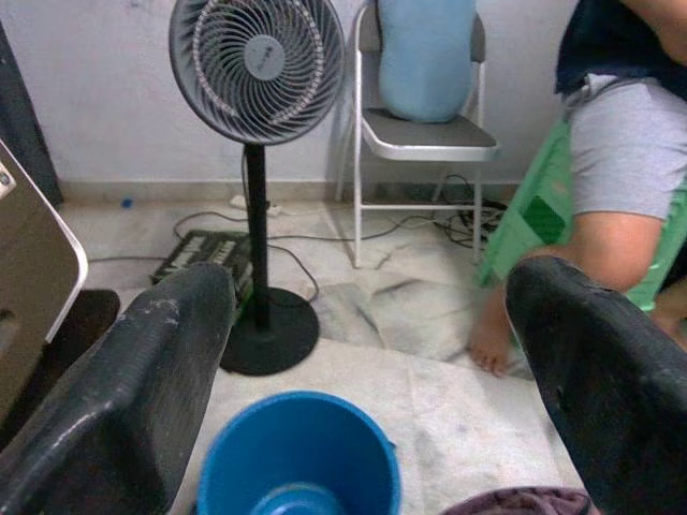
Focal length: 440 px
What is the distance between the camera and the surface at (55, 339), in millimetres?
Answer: 483 mm
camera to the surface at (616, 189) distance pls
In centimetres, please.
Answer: 71.9 cm
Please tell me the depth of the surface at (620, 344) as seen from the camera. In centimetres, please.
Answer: 6.4 cm
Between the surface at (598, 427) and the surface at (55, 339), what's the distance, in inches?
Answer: 21.8 in
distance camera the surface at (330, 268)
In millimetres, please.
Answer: 1307 mm
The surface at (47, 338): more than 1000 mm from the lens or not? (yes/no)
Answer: No
